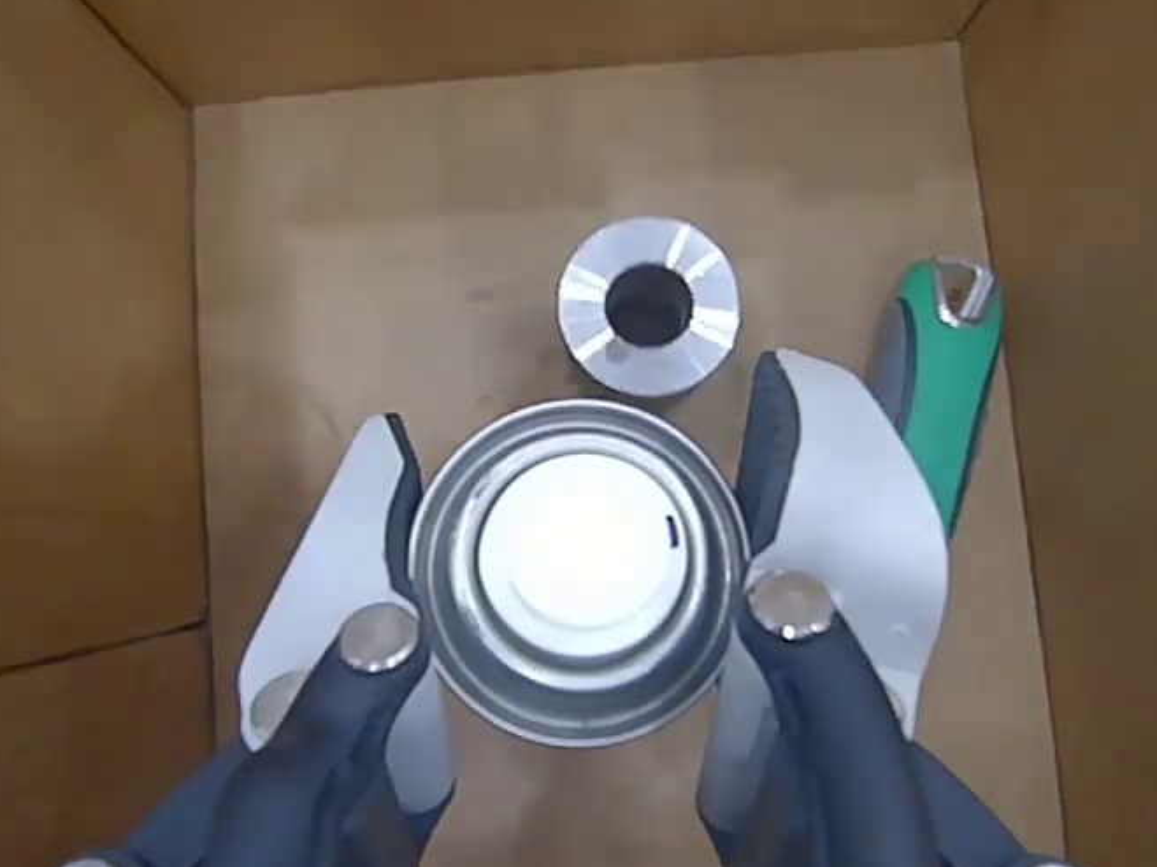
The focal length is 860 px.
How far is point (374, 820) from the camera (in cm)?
8.0
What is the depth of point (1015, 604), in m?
0.23
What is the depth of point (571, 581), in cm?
10.4
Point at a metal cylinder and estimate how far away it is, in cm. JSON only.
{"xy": [574, 560], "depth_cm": 10.4}
